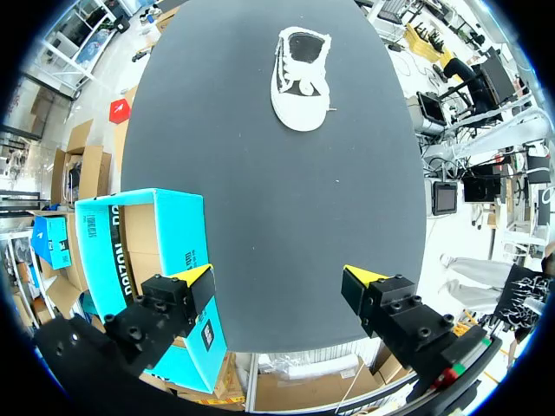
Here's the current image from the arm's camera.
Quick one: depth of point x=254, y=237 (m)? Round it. Point x=254, y=237 sits about 0.31 meters away.
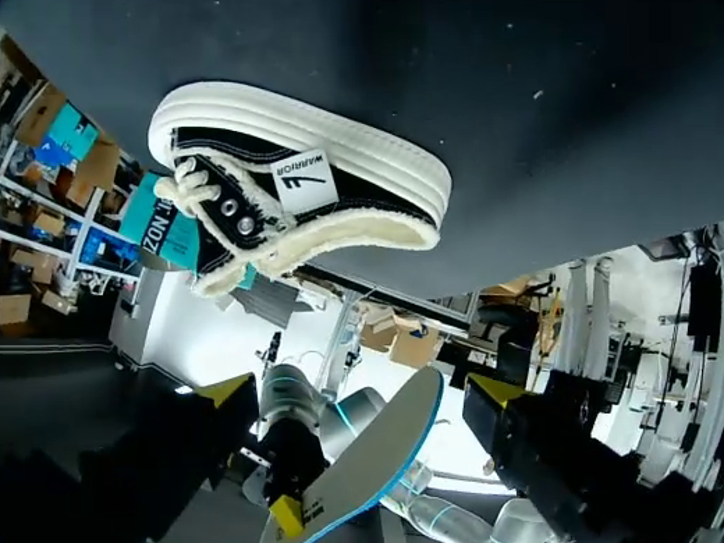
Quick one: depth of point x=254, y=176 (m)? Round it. Point x=254, y=176 sits about 0.17 meters away.
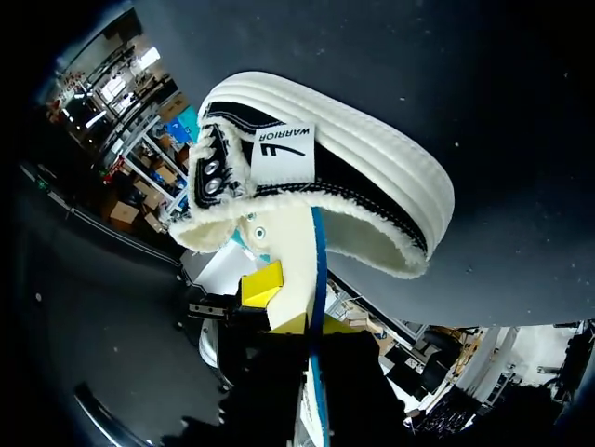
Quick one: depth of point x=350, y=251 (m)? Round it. Point x=350, y=251 sits about 0.14 meters away.
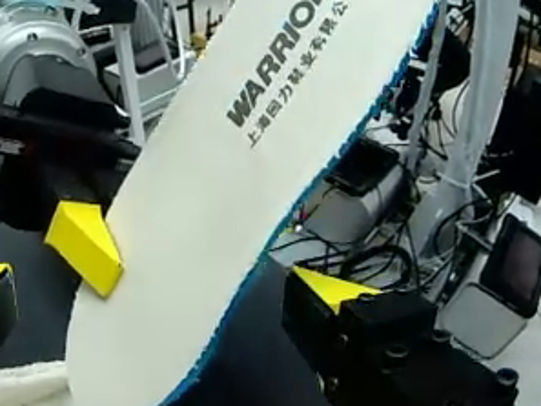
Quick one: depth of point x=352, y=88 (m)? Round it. Point x=352, y=88 sits about 0.09 meters away.
